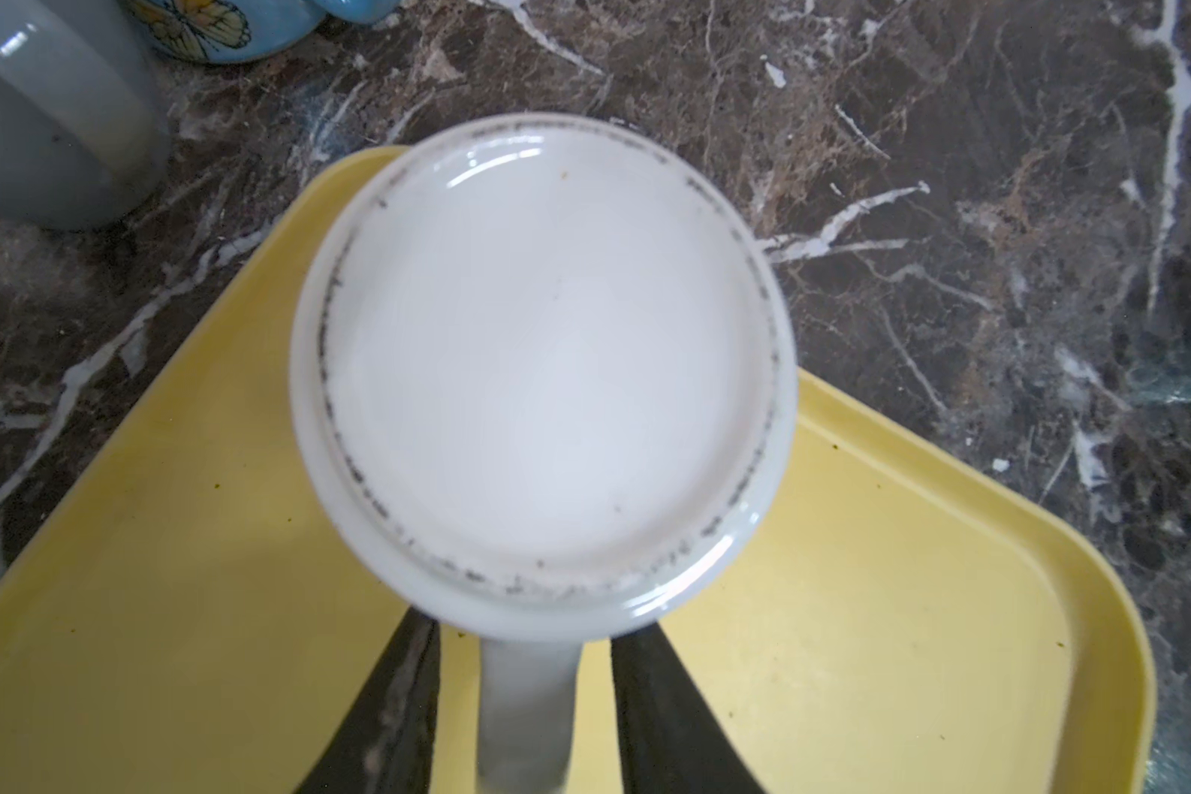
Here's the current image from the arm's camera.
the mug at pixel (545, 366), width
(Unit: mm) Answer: 74mm
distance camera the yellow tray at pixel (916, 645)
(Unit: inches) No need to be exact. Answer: 6in
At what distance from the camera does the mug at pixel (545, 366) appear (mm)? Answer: 76mm
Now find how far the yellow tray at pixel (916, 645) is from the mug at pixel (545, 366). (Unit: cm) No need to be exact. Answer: 15cm
